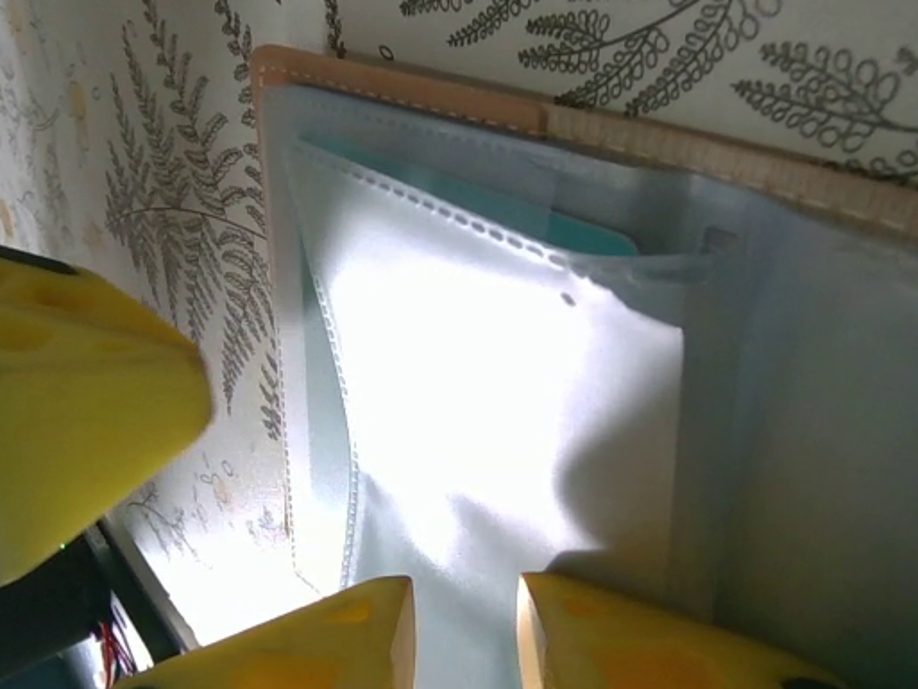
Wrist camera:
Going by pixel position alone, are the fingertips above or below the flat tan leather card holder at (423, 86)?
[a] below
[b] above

[a] below

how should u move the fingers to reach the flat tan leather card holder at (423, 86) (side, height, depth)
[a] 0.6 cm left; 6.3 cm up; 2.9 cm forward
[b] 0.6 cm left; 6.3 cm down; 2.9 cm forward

[a] 0.6 cm left; 6.3 cm up; 2.9 cm forward

